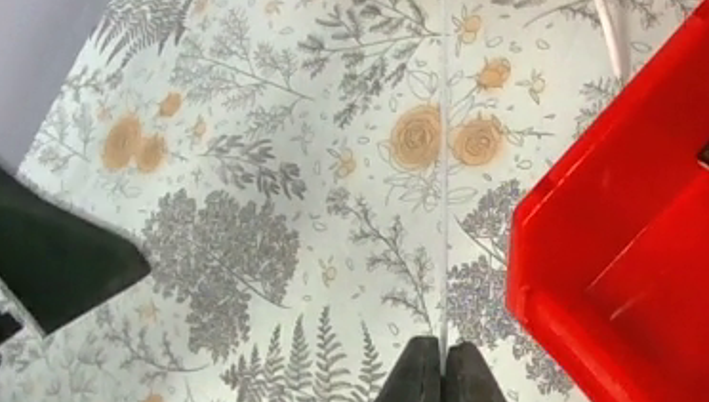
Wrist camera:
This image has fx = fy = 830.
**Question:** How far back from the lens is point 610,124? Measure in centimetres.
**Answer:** It's roughly 31 centimetres from the lens.

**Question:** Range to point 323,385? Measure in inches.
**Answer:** 18 inches or so.

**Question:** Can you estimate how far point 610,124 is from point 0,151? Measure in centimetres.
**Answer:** Around 62 centimetres, point to point.

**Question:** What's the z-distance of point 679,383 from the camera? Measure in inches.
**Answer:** Estimated at 13 inches.

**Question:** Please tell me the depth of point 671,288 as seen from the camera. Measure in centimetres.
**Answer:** It's roughly 35 centimetres from the lens.

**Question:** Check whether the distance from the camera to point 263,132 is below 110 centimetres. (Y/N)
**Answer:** Y

